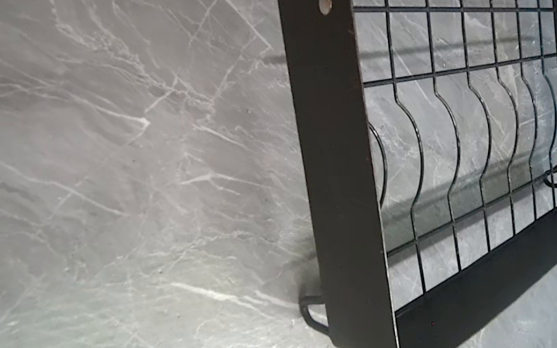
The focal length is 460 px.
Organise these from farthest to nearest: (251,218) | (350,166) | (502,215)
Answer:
(502,215)
(251,218)
(350,166)

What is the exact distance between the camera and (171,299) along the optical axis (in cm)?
22.3

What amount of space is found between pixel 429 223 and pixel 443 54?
4.37 inches

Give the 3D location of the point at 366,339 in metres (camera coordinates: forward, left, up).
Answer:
(0.207, -0.041, -0.070)

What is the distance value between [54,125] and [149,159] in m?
0.034

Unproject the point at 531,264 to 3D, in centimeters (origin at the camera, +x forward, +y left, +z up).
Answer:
(27.4, -16.5, -5.6)

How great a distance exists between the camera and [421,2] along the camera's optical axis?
0.293 meters

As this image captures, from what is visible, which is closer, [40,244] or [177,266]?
[40,244]

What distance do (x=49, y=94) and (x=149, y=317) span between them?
0.092 m

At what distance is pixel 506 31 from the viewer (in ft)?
1.144

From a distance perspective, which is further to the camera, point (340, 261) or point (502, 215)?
point (502, 215)

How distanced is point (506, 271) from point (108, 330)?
0.218m

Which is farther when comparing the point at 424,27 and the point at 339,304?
the point at 424,27

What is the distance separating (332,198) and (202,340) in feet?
0.283

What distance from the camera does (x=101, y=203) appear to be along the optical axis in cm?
20.9

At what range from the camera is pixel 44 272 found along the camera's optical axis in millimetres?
201

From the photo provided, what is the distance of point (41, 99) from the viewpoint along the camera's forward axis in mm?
198

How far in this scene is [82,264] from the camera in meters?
0.207

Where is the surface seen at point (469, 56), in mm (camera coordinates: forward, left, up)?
(321, -142, 83)

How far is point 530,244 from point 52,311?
279mm

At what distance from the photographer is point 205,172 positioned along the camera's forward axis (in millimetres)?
229

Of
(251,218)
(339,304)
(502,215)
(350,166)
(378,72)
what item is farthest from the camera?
(502,215)

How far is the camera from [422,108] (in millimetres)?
296
